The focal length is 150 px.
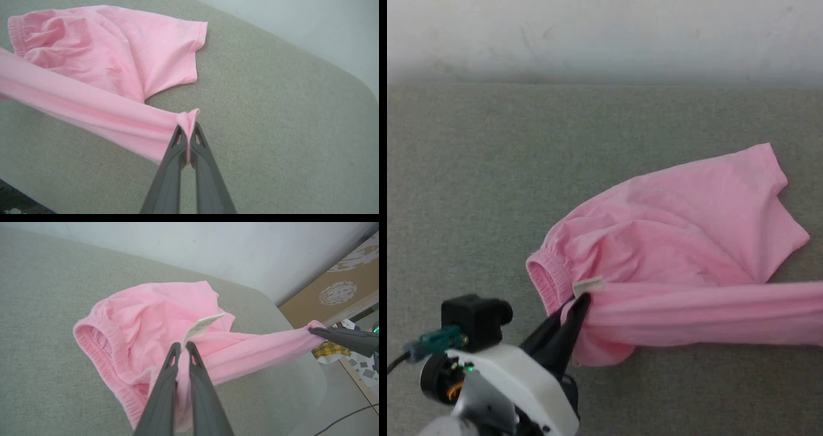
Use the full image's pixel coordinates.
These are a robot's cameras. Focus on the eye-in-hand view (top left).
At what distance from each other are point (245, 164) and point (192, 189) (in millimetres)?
87

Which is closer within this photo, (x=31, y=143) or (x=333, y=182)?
(x=31, y=143)

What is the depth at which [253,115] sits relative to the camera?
0.245 metres

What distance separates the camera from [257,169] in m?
0.218

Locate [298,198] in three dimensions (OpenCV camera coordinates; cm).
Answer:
(16.8, 13.9, 21.4)

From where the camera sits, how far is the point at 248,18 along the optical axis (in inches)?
18.05

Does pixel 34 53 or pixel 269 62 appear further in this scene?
pixel 269 62

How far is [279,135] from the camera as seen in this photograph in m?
0.241

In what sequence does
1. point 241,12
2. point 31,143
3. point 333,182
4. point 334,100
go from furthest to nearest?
point 241,12
point 334,100
point 333,182
point 31,143

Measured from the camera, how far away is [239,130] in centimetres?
23.3

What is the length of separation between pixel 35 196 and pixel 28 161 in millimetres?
48

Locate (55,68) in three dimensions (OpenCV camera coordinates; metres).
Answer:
(-0.197, -0.057, 0.210)

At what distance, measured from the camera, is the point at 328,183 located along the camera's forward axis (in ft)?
0.751

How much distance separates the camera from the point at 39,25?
223 millimetres

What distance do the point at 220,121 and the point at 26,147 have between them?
0.942 ft

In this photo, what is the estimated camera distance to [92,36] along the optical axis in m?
0.234

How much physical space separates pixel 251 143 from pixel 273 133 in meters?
0.046
